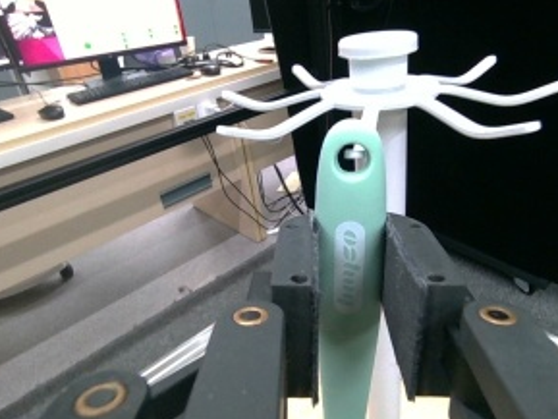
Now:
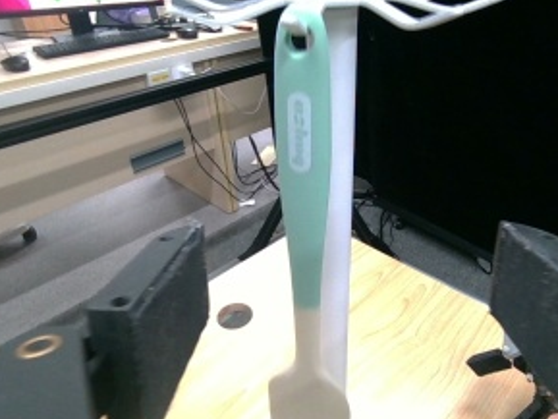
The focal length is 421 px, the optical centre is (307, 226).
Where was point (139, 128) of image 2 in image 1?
[168, 165]
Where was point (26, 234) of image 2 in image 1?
[63, 271]
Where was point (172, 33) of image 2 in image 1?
[196, 71]
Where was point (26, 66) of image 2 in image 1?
[61, 114]
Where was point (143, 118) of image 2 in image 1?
[171, 156]
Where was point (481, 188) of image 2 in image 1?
[514, 206]
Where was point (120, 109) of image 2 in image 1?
[150, 150]
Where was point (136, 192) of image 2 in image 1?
[166, 224]
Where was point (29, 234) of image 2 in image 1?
[67, 271]
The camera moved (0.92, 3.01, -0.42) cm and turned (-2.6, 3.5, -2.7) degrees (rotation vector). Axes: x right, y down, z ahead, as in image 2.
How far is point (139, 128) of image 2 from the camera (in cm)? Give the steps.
In image 1: (168, 165)
Lens distortion: small
Corrected for the turn = (168, 165) rotated by (2.6, -3.5, 2.7) degrees = (141, 136)
Disparity in y = 136 - 128 = 8 px, too small to triangulate
Depth by eye ≈ 149.1 cm
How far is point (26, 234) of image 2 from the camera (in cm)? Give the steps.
In image 1: (63, 271)
Lens distortion: small
Corrected for the turn = (63, 271) rotated by (2.6, -3.5, 2.7) degrees = (27, 241)
Disparity in y = 241 - 234 = 7 px, too small to triangulate
Depth by eye ≈ 179.4 cm
